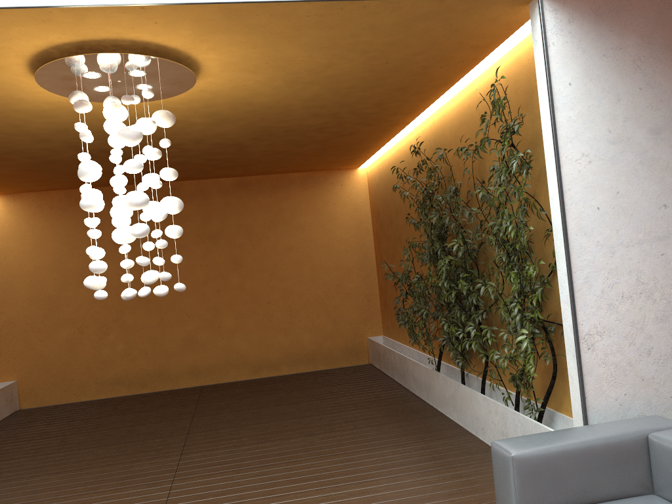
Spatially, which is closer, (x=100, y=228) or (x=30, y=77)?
(x=30, y=77)

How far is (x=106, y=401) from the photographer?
26.0ft

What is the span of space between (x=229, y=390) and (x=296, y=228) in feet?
8.37

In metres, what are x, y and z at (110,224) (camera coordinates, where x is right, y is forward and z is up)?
(-3.23, 8.35, 0.40)

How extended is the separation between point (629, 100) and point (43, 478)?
208 inches

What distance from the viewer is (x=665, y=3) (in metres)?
3.46

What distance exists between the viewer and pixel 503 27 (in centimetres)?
378

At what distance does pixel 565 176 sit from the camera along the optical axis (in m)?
3.31

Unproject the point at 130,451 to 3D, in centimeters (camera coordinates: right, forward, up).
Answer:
(-193, 549, -188)

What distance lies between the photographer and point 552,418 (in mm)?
4099

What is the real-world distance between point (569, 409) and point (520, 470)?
1501 mm

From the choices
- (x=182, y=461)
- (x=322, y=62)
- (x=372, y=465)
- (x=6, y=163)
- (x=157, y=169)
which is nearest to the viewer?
(x=322, y=62)

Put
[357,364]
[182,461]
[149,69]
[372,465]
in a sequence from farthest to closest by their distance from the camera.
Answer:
1. [357,364]
2. [182,461]
3. [372,465]
4. [149,69]

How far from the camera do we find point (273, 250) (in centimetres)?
872

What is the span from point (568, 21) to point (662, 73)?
66cm

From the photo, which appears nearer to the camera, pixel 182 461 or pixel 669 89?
pixel 669 89

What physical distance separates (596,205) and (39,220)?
7463mm

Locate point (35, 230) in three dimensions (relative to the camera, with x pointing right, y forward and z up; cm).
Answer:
(-423, 818, 30)

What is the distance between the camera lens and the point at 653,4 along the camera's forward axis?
3.45 metres

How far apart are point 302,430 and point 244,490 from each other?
4.72ft

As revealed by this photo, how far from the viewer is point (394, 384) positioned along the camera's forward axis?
7.23m

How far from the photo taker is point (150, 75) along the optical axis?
12.5ft

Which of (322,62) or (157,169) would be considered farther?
(157,169)
